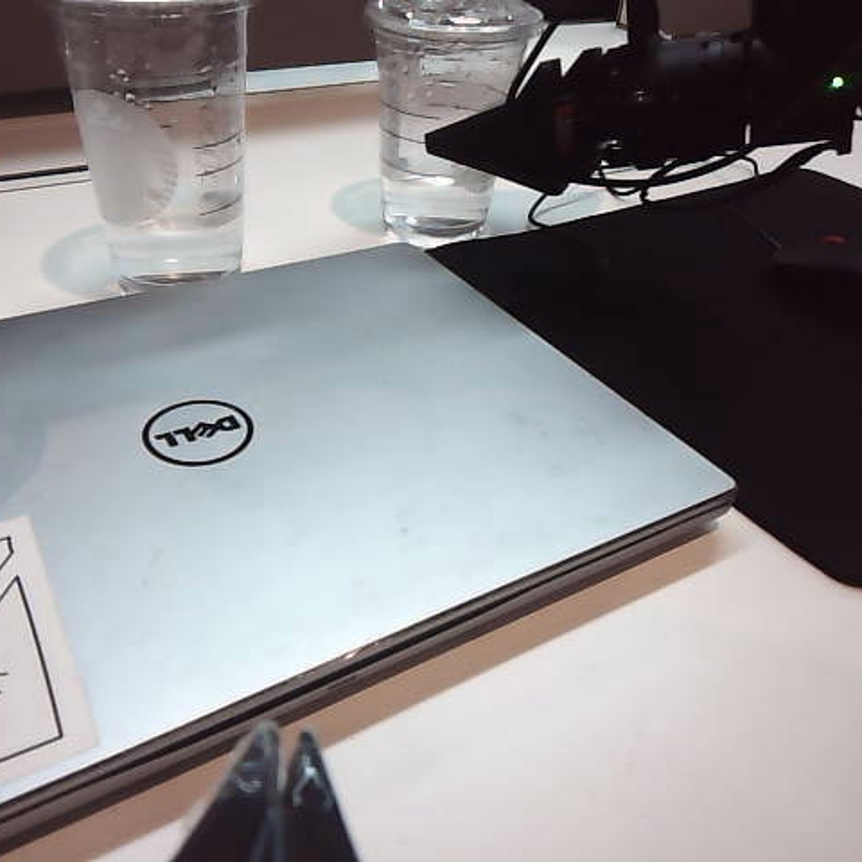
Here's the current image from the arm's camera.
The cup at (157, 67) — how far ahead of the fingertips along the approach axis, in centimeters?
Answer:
30.3
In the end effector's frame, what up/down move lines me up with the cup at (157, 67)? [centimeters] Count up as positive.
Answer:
4.8
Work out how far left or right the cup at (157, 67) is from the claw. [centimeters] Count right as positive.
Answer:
-7.9
